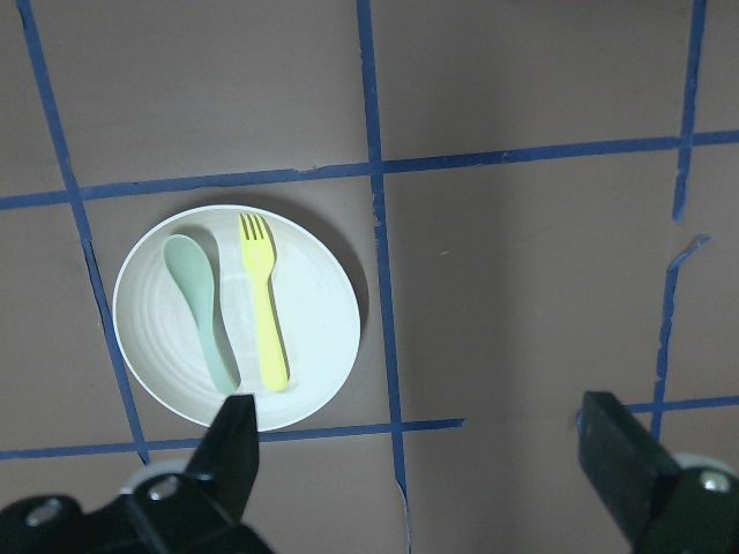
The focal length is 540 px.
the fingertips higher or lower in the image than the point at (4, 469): Higher.
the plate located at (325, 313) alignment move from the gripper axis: 63 mm left and 54 mm down.
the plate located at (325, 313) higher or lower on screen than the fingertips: Higher.
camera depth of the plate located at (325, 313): 453 mm.
